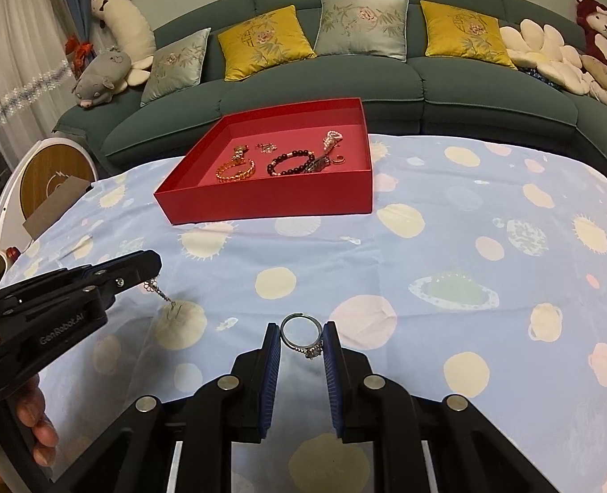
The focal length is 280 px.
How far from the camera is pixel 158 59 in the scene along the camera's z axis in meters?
1.122

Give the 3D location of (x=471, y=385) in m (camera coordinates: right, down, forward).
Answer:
(0.109, 0.088, 0.136)

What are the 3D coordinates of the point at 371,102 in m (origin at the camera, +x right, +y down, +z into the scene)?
(0.215, -0.456, 0.766)

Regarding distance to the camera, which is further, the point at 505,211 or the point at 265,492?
the point at 505,211

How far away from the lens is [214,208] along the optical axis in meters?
0.285

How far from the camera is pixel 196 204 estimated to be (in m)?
0.283

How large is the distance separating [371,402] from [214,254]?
0.731ft

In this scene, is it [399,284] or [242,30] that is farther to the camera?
[242,30]

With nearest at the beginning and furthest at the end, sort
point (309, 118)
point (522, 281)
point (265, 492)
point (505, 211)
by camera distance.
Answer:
point (265, 492), point (522, 281), point (505, 211), point (309, 118)

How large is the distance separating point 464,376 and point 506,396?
0.037m

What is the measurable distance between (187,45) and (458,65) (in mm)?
1281

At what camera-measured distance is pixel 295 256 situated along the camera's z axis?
240 millimetres

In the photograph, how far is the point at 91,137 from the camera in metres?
0.994

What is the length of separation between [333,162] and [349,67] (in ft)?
2.350

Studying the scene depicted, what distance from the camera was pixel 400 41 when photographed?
2.899ft

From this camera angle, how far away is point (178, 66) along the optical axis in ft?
3.509

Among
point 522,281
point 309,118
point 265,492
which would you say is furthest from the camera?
point 309,118

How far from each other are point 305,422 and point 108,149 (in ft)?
4.659

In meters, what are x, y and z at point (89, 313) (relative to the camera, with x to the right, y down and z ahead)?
(-0.092, 0.028, 0.089)

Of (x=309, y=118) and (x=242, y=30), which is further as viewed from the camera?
(x=242, y=30)

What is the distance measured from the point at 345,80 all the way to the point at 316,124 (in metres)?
0.486

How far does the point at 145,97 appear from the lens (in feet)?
3.832

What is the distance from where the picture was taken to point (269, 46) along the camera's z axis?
0.982m
